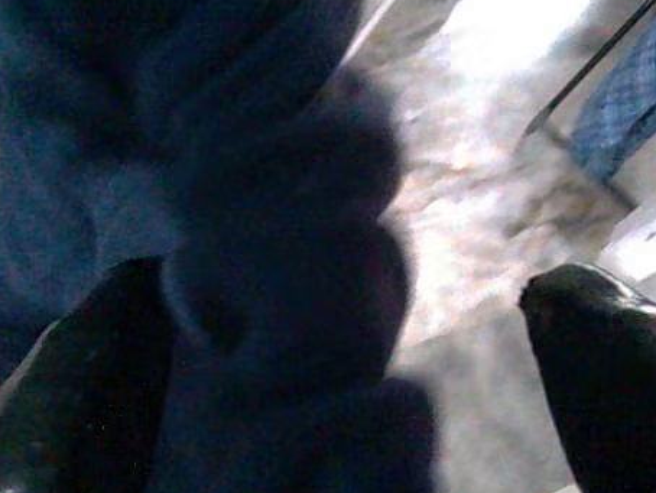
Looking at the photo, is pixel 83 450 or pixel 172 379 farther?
pixel 172 379

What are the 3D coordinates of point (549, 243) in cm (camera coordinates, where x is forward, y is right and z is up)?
(110.2, 41.6, 0.4)

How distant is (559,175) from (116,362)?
1.244 meters

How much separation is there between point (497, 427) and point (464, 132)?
576mm

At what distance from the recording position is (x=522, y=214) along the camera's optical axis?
1114mm

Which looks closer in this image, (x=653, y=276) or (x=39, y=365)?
(x=39, y=365)

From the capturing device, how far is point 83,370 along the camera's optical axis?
0.211ft

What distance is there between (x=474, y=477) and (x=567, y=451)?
859mm

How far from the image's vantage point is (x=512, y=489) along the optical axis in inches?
34.19

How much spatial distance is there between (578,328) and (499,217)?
41.32 inches

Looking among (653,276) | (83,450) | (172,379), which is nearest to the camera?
(83,450)

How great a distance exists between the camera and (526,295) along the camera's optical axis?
0.339ft

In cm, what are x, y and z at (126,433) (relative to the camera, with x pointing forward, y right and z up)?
(6.9, -2.5, -2.3)

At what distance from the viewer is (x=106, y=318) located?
2.92 inches

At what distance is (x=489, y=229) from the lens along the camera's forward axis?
1.073 metres

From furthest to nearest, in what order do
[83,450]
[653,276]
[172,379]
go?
[653,276], [172,379], [83,450]

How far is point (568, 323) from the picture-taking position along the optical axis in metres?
0.087

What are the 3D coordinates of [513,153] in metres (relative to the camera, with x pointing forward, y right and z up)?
(1.187, 0.373, 0.185)

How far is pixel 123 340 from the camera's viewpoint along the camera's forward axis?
7.3 cm

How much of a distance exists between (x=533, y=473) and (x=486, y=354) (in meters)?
0.193

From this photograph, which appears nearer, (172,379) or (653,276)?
(172,379)

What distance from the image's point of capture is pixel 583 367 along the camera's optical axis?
8.2cm
